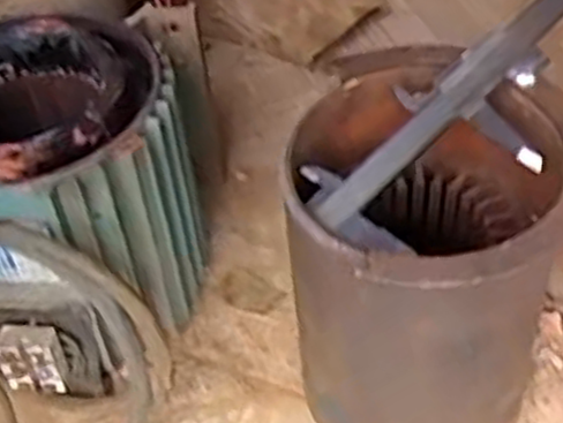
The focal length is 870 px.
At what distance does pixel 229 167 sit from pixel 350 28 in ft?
0.567

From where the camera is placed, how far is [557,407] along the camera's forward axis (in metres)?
0.498

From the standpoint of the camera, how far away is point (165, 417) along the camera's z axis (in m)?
0.516

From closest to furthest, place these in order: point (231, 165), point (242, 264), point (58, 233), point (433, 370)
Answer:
1. point (433, 370)
2. point (58, 233)
3. point (242, 264)
4. point (231, 165)

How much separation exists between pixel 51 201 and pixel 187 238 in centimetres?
11.8

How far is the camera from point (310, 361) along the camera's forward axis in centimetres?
43.3

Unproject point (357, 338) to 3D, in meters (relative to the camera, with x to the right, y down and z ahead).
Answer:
(0.034, 0.057, 0.397)

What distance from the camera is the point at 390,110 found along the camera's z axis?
434mm

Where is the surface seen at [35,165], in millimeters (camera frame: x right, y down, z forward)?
(-123, -23, 440)

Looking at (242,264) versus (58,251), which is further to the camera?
(242,264)

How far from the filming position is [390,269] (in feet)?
1.103

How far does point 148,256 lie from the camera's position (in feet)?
1.609

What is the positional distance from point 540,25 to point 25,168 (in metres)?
0.263

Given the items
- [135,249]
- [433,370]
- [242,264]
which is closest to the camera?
[433,370]

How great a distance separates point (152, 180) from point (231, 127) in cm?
21.7

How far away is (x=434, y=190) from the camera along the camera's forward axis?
448mm

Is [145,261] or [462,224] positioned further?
[145,261]

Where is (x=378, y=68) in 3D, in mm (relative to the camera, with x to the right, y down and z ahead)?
(47, -70, 419)

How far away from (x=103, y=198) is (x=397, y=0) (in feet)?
1.347

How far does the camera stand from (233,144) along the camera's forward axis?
66.7 cm

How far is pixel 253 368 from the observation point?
536 mm

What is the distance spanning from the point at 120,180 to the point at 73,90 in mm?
89

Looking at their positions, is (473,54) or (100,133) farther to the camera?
(100,133)
